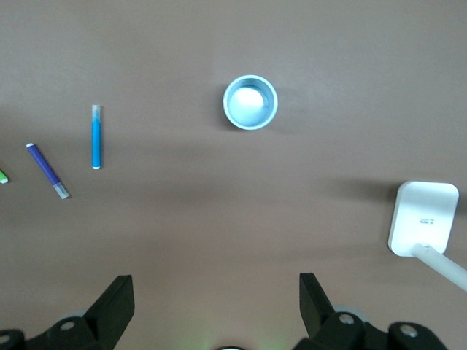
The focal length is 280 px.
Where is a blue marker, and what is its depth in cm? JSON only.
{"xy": [31, 147], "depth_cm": 57.9}
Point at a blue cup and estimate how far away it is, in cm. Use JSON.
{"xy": [250, 96], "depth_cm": 55.3}
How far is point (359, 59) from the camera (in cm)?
54.0
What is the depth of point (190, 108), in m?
0.57
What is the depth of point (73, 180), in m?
0.60
